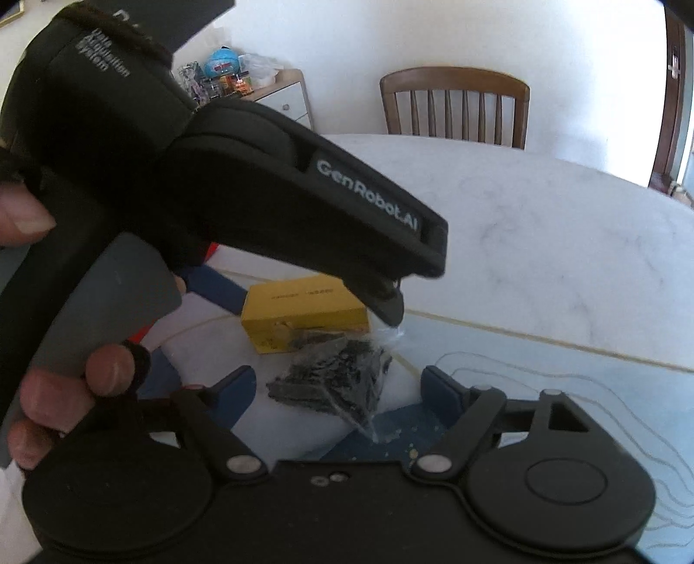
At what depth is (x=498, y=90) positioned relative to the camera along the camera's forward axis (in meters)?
0.71

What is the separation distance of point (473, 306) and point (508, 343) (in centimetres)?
3.4

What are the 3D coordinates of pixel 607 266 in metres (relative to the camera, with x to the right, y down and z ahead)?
(0.206, -0.022, 0.185)

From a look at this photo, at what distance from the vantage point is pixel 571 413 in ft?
0.23

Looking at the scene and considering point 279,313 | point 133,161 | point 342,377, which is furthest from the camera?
point 279,313

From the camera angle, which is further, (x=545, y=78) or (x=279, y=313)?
(x=545, y=78)

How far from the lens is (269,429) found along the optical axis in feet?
0.51

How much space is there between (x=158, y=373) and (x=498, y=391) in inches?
8.09

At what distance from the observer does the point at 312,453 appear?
143 millimetres

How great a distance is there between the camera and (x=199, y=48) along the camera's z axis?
899mm

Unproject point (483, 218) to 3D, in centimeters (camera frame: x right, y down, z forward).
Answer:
(12.1, -6.5, 24.8)

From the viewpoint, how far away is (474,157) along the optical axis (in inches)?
12.94

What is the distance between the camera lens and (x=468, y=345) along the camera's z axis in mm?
170

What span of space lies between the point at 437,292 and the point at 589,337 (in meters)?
0.11

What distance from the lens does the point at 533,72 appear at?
2.238 ft

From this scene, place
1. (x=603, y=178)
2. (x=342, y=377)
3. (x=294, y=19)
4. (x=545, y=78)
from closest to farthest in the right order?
(x=342, y=377), (x=603, y=178), (x=545, y=78), (x=294, y=19)

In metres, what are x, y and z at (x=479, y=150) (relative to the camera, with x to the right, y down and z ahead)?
(0.170, -0.176, 0.340)

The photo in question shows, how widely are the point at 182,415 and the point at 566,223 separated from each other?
29.8 cm

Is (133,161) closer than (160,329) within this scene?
Yes

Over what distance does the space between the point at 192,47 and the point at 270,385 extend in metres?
1.33

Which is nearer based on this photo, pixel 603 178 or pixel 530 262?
pixel 530 262

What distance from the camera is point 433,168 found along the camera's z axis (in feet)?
1.06

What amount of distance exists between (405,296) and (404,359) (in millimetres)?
46
